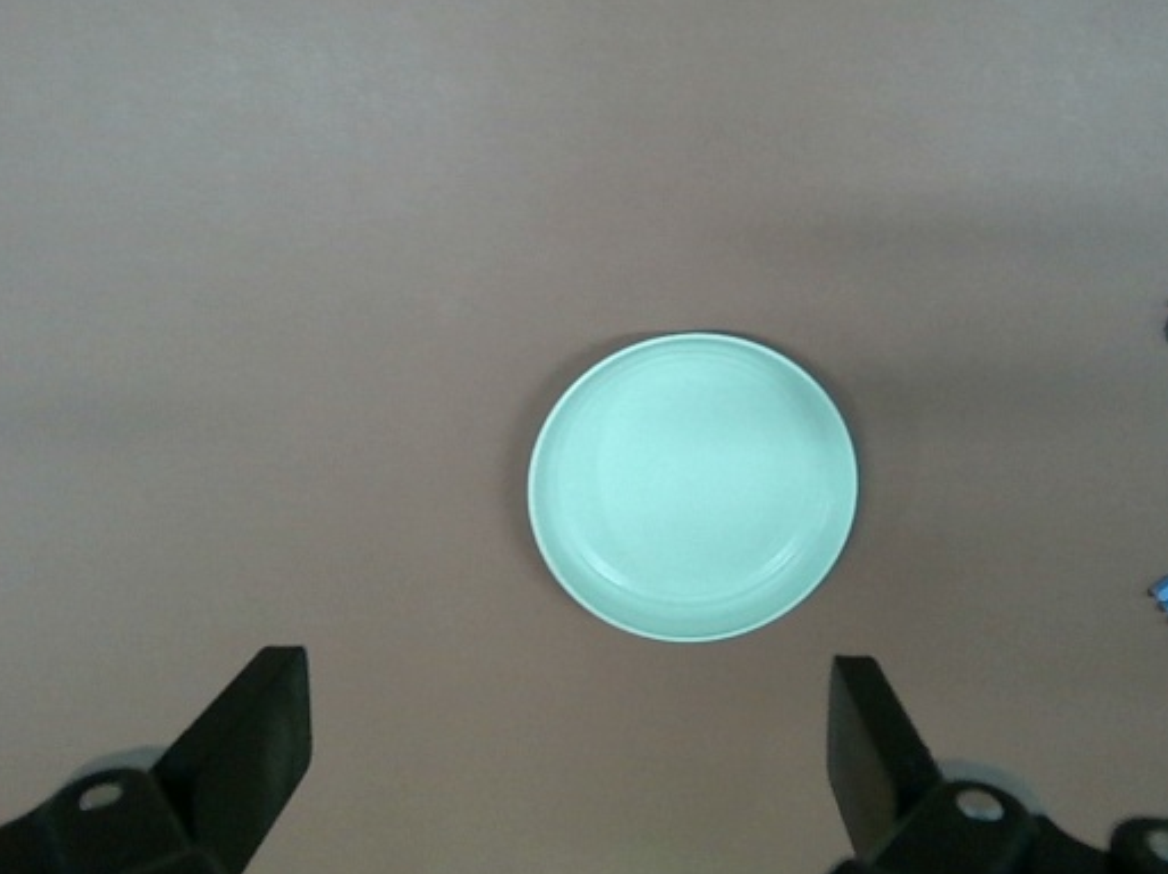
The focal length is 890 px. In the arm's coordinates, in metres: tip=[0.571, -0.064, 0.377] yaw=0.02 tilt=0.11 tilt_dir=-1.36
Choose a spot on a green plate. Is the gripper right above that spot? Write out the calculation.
Green plate: pixel (693, 474)
Spot straight below the gripper: (595, 345)
Gap right in the image ≈ 0.059 m
Gap up in the image ≈ -0.083 m
Image right, in the arm's axes = (cos(yaw), sin(yaw)) = (cos(0.02), sin(0.02)) = (1.000, 0.020)
Image up, in the arm's axes = (-sin(yaw), cos(yaw)) = (-0.020, 1.000)
Move = gap right × image right + gap up × image up = 0.059 × (1.000, 0.020) + (-0.083) × (-0.020, 1.000) = (0.061, -0.082) m
New position = tip + move = (0.571, -0.064) + (0.061, -0.082) = (0.632, -0.146) m
Length of the move = √(0.061² + (-0.082)²) = 0.102 m
Lined up (within 0.02 m)? 0.102 ≥ 0.02, so no
